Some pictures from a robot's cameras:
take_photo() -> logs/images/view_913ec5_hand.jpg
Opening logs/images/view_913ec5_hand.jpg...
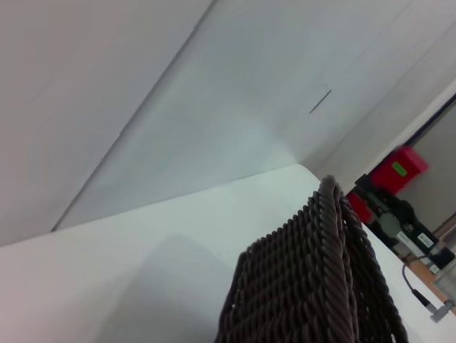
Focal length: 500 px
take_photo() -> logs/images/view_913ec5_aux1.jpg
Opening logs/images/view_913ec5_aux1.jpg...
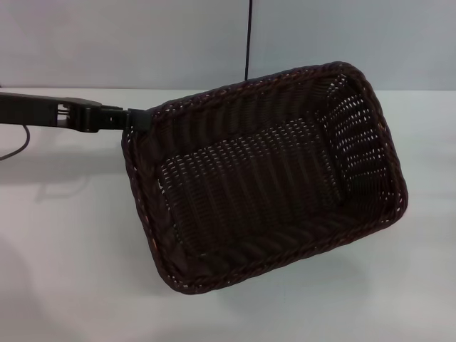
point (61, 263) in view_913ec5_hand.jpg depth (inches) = 16
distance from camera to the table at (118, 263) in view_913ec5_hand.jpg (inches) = 18
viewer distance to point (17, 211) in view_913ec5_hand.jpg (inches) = 14
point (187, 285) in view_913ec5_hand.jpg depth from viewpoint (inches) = 19
